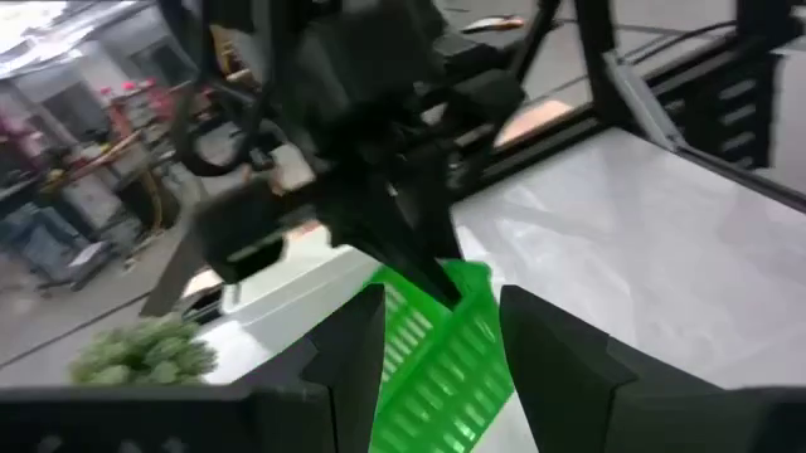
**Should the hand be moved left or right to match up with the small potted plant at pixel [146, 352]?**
left

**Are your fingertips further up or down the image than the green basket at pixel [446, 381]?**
Up.

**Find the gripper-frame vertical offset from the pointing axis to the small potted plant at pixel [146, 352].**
0.196 metres down.

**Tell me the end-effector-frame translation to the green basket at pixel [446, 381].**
0.006 metres right; 0.062 metres down; 0.041 metres forward.

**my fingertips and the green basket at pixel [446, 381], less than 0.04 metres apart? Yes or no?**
No.

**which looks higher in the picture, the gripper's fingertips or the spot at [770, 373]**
The gripper's fingertips.

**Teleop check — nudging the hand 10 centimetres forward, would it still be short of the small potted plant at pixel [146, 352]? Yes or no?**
Yes.

